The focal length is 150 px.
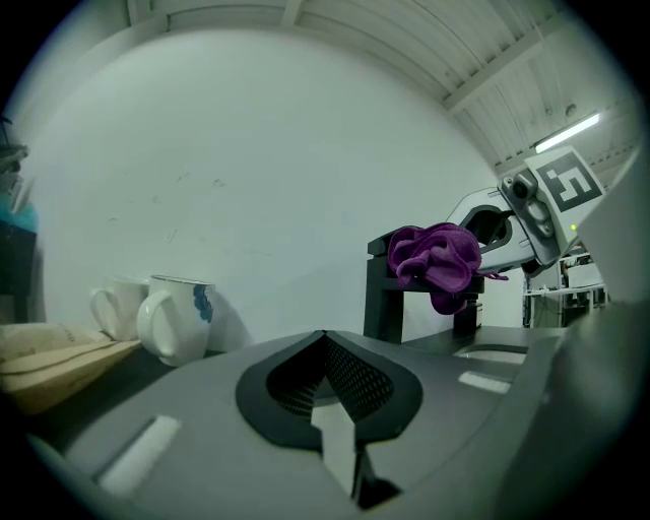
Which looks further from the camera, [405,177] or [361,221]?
[405,177]

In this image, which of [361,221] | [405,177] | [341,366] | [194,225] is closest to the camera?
[341,366]

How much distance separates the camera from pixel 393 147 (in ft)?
1.192

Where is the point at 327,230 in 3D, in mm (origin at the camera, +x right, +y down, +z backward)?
(4, -47, -255)

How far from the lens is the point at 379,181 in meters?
0.316

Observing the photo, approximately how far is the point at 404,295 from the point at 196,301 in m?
0.338

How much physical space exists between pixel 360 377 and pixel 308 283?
0.569 feet

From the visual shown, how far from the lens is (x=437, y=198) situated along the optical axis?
15.41 inches

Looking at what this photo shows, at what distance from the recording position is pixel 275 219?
0.229 meters

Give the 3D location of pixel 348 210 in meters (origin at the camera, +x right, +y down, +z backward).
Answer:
(0.044, -0.088, -0.276)

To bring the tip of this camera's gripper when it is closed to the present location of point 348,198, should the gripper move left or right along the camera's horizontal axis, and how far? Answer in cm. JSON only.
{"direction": "right", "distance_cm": 3.7}

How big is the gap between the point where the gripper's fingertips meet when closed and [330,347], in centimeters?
1.7

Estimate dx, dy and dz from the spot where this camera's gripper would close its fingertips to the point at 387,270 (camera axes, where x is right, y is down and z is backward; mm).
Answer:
(74, -37, -83)

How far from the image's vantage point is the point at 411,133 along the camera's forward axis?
0.426 metres

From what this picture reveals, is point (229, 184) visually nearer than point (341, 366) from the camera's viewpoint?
No

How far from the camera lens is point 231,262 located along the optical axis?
198 millimetres

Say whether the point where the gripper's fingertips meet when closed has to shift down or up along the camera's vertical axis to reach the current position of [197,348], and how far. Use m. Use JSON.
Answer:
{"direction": "down", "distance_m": 0.048}

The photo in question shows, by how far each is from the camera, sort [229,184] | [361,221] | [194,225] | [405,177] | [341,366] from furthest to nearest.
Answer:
[405,177] > [361,221] > [229,184] > [194,225] > [341,366]

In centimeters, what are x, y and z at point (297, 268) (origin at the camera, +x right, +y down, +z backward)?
(-4.3, 1.6, -22.9)

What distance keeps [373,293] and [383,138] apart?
1.412 feet

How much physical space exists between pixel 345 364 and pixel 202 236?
23.9 cm

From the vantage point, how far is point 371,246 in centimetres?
22.4

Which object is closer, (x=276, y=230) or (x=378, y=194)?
(x=276, y=230)

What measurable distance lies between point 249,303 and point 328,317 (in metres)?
0.121

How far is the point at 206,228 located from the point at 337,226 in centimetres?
20.9

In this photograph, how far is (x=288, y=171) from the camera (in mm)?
249

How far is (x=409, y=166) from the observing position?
14.61 inches
